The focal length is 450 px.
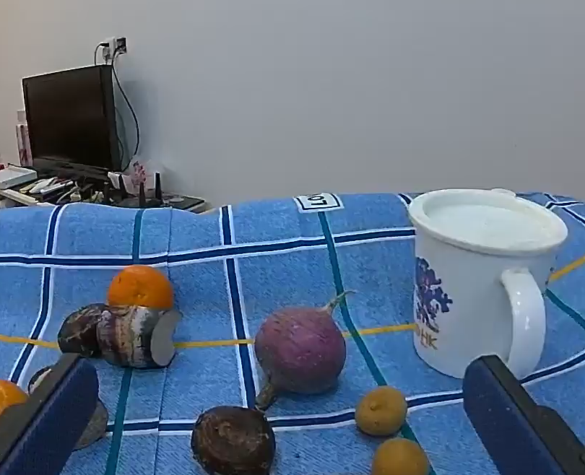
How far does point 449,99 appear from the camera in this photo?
1.080m

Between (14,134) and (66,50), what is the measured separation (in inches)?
35.60

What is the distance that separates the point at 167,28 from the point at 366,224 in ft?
4.818

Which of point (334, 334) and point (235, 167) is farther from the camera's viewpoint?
point (235, 167)

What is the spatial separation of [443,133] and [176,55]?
1.003m

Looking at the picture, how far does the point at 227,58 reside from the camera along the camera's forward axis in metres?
1.399

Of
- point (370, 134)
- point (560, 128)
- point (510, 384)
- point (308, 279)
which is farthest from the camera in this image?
point (370, 134)

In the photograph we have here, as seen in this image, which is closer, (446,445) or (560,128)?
(446,445)

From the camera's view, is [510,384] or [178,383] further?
[178,383]

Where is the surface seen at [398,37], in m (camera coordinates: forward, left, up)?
(1.093, -0.290, 0.541)

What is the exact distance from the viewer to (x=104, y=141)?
1676 mm

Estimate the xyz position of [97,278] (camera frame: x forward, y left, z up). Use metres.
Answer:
(0.328, 0.154, -0.033)

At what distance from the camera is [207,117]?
4.980 ft

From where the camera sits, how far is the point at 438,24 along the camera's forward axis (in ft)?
3.351

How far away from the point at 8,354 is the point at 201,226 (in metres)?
0.182

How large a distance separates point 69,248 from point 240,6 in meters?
1.236

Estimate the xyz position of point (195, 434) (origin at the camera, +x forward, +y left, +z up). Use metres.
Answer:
(0.186, 0.044, -0.091)

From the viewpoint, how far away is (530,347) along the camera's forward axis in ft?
0.644

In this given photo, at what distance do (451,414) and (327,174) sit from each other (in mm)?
1160

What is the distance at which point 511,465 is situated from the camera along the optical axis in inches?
3.04

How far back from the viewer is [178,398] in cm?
23.9

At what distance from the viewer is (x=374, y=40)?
1129 millimetres

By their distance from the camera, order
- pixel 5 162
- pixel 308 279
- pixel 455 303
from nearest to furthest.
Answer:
1. pixel 455 303
2. pixel 308 279
3. pixel 5 162
